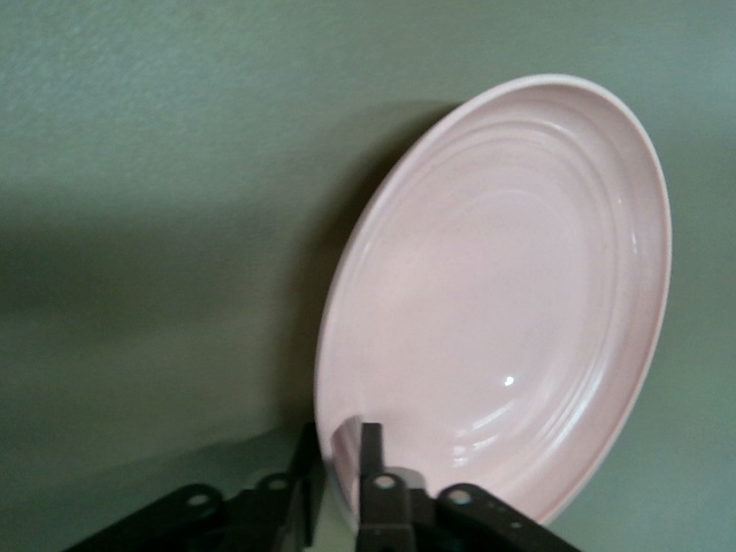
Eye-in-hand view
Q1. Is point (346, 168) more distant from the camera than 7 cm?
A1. Yes.

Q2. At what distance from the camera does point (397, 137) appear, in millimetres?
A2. 155

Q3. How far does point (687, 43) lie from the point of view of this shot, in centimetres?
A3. 23.8

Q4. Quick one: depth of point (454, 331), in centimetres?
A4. 17.2

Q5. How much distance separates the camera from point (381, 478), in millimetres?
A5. 119

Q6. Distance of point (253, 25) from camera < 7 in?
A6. Yes.

